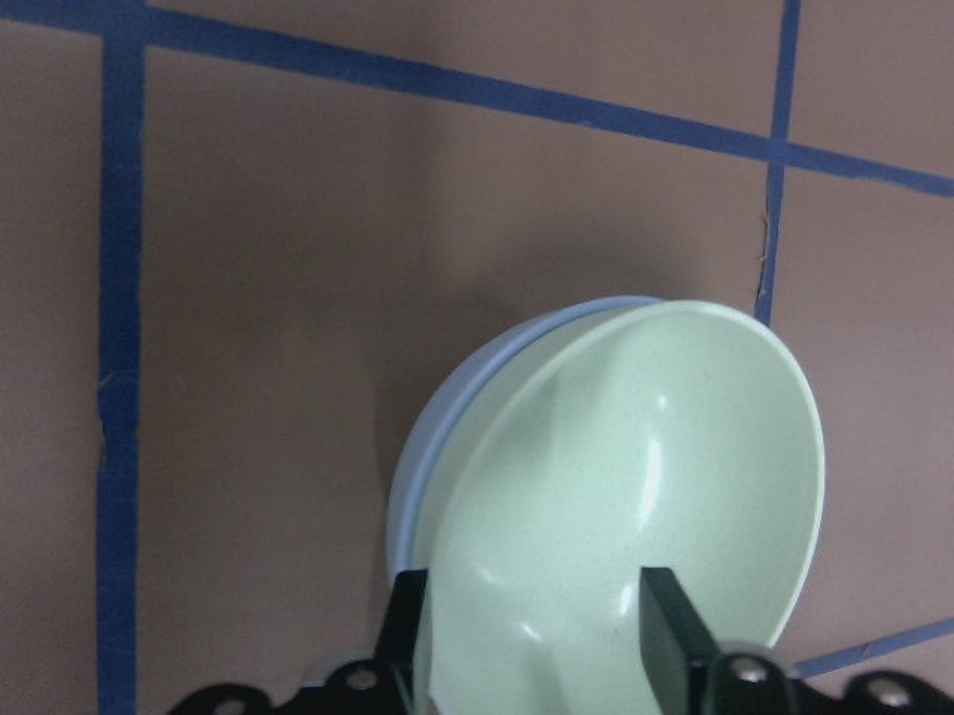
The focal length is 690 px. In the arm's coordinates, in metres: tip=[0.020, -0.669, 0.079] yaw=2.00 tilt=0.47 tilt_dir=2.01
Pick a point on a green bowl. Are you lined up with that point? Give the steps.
Green bowl: pixel (647, 435)
Where the gripper would land: (411, 510)
Error right in the picture ≈ 0.082 m
Error up in the picture ≈ 0.020 m
Picture right, in the arm's axes = (cos(yaw), sin(yaw)) = (cos(2.00), sin(2.00)) = (-0.416, 0.909)
Picture up, in the arm's axes = (-sin(yaw), cos(yaw)) = (-0.909, -0.416)
Move = error right × picture right + error up × picture up = 0.082 × (-0.416, 0.909) + 0.020 × (-0.909, -0.416) = (-0.052, 0.066) m
Goal = tip + move = (0.020, -0.669) + (-0.052, 0.066) = (-0.032, -0.603) m
Distance to move = √((-0.052)² + 0.066²) = 0.084 m
Lined up (within 0.02 m)? 0.084 ≥ 0.02, so no
